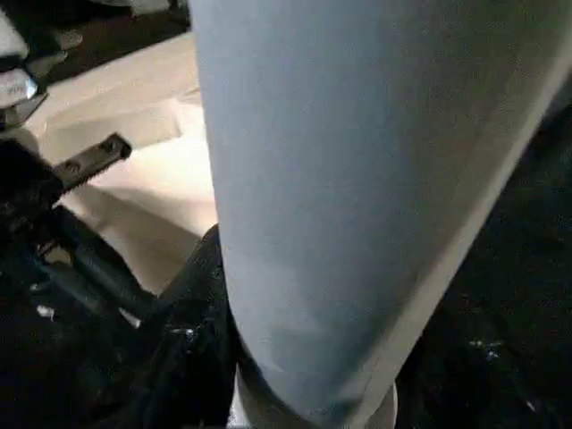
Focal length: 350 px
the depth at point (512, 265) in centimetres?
21 centimetres or so.
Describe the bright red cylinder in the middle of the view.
The large cylinder-like piece in the middle is white or pale grey, not red.
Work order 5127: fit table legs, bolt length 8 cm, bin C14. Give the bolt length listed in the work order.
8 cm
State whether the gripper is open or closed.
Closed around a pale object.
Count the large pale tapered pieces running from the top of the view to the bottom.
There is one.
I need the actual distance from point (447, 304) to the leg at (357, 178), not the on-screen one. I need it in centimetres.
Close to 4 centimetres.
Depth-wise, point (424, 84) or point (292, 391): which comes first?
Pretty sure it's point (424, 84).
